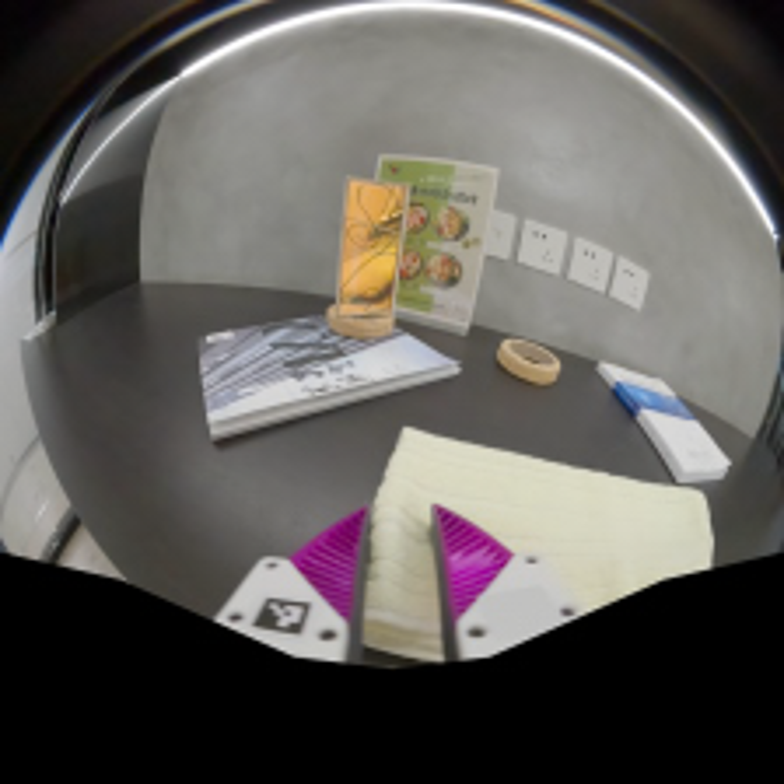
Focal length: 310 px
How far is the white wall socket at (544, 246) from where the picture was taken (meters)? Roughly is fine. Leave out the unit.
0.47

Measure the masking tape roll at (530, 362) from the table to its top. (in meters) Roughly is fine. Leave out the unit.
0.03

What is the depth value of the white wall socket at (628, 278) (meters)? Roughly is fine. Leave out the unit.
0.44

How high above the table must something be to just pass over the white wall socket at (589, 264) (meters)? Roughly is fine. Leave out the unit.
0.23

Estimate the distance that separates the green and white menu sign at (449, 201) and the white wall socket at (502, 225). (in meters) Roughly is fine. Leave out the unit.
0.11

